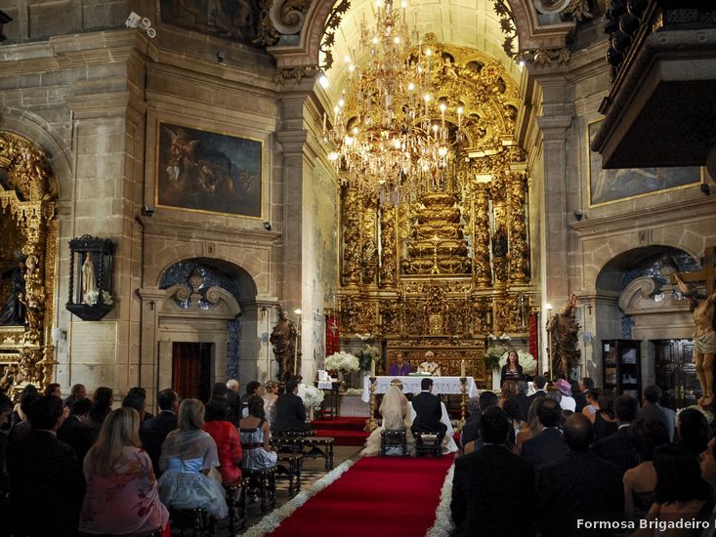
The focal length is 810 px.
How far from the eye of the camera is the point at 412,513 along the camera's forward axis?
8862mm

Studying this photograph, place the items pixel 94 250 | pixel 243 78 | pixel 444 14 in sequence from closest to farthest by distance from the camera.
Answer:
pixel 94 250 → pixel 243 78 → pixel 444 14

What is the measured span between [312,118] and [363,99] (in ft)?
11.9

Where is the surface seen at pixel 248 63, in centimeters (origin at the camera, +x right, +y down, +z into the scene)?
(-244, -457, 1807)

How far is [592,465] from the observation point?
429cm

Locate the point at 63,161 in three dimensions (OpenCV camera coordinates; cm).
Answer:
(-570, -207, 1563)

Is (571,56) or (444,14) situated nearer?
(571,56)

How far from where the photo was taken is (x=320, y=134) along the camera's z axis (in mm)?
20566

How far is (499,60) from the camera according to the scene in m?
23.4

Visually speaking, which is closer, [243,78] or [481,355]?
[243,78]

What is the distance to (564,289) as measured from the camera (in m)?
16.5

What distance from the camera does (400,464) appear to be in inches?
493

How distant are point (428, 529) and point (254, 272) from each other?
34.1ft

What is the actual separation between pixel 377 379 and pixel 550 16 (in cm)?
837

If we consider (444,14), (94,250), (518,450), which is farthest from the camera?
(444,14)

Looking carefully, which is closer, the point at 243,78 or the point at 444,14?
the point at 243,78

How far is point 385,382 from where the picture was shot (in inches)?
648

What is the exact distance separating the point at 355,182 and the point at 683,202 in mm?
10486

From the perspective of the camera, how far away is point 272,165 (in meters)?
18.1

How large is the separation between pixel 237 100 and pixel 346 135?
8.74ft

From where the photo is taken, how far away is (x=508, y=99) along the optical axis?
23663 millimetres

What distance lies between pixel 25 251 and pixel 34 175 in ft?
4.81

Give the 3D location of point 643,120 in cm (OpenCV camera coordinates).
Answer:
(190, -99, 543)
